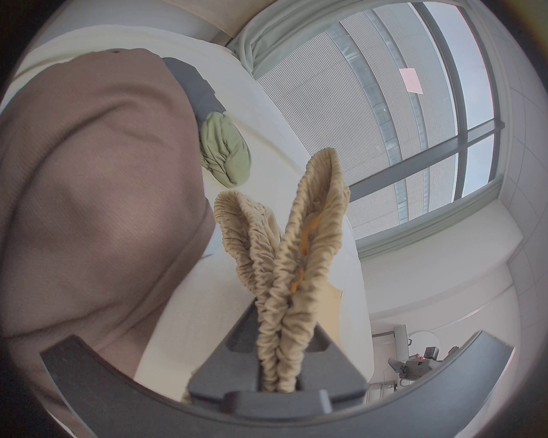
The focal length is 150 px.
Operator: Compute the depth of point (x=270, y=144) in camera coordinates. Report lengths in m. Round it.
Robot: 0.43 m
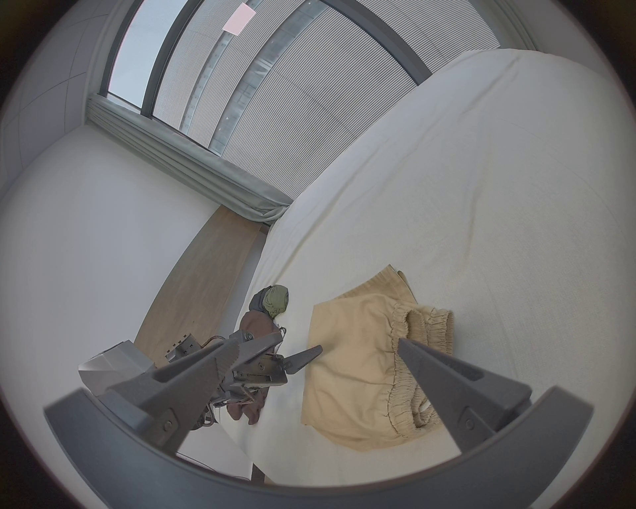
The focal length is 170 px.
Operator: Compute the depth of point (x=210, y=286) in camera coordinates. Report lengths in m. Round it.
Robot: 0.95 m
